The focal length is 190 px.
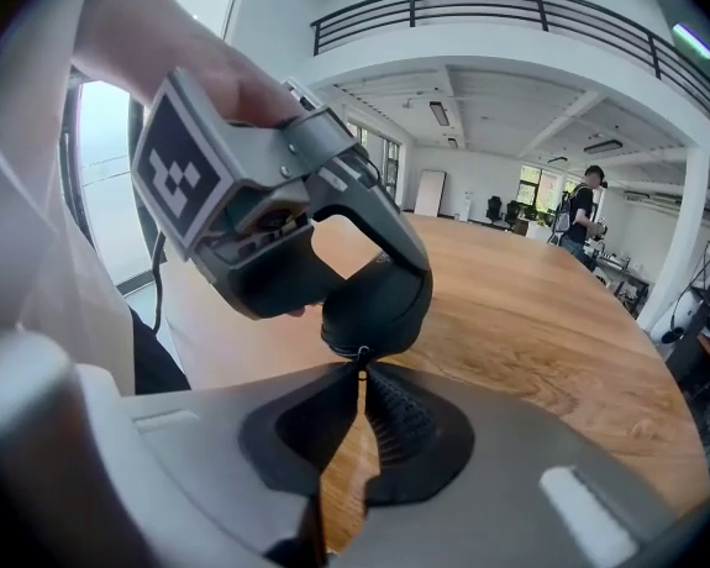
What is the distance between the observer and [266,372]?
179mm

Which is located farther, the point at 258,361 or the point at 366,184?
the point at 258,361

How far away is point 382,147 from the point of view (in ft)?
12.050

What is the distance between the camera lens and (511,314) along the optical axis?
229mm

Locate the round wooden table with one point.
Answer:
(546,317)

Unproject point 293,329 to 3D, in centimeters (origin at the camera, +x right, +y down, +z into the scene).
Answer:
(-7.8, 5.7, 22.9)

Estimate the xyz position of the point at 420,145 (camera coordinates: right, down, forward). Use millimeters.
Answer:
(1756, -3750, 4153)

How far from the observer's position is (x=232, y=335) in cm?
21.7

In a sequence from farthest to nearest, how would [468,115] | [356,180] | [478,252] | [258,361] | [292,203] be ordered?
[468,115] > [478,252] > [258,361] > [356,180] > [292,203]

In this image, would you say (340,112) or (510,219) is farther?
(510,219)

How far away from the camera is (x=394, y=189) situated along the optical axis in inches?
180.24

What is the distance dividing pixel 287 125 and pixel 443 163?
5.534 m

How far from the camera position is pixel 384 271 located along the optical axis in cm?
14.2

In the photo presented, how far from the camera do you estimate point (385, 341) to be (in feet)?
0.417

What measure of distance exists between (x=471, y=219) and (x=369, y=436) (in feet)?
17.667

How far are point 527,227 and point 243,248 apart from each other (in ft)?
12.853

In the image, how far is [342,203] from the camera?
0.399 ft

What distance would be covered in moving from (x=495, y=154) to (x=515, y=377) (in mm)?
5543
